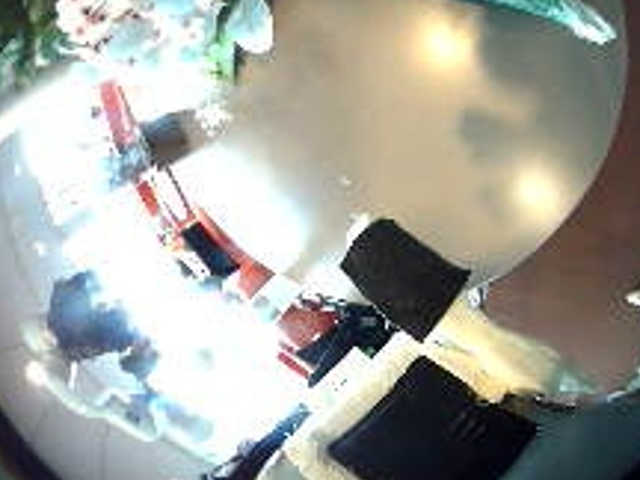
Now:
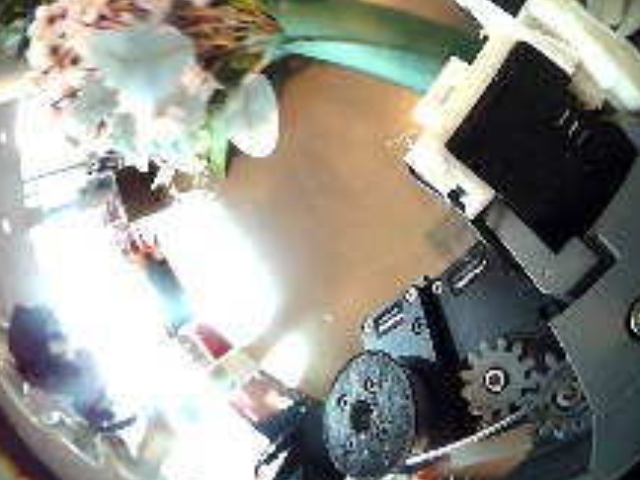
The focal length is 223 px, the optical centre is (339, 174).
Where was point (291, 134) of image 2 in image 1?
[284, 33]
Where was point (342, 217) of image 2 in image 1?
[334, 86]
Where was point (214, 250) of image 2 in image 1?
[237, 169]
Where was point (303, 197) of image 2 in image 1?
[302, 80]
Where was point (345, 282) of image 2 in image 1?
[346, 148]
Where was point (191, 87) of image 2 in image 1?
[204, 8]
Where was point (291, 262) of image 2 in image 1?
[302, 146]
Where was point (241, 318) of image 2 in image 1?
[269, 233]
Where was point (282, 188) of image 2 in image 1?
[285, 79]
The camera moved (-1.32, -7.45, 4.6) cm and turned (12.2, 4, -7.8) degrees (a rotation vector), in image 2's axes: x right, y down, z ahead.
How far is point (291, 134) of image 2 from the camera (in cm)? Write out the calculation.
Same point in image 1: (284, 33)
Lens distortion: too large to triangulate
Depth ≈ 18.0 cm
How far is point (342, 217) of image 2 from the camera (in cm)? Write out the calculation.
Same point in image 1: (334, 86)
Lens distortion: small
Corrected for the turn = (334, 86) rotated by (-12.2, -4, 7.8) degrees = (327, 136)
Disparity in y = 136 − 217 = -81 px
Pixels from centre = 136 − 174 = -38 px
Depth = (focal length × move down − pixels from centre × move ahead) ÷ disparity = (223 × (-7.45) − (-38) × 4.6) ÷ (-81) = (-1661.35 − (-174.8)) ÷ (-81) = -1486.55 ÷ (-81) = 18.4 cm
